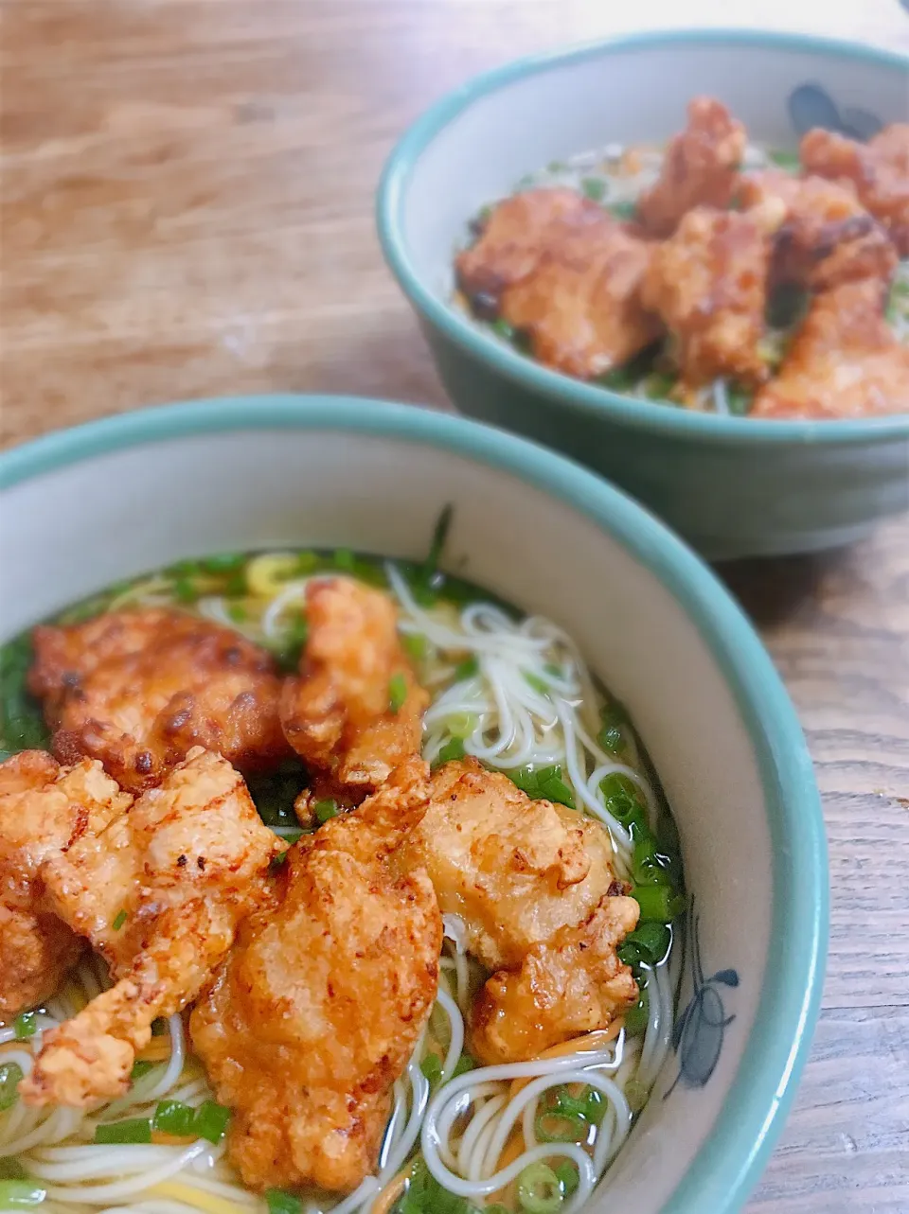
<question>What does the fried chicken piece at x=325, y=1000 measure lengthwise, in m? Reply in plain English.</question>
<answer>Measured end to end, the fried chicken piece at x=325, y=1000 is approximately 0.078 m.</answer>
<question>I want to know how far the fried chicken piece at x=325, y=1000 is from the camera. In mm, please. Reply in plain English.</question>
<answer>The depth of the fried chicken piece at x=325, y=1000 is 254 mm.</answer>
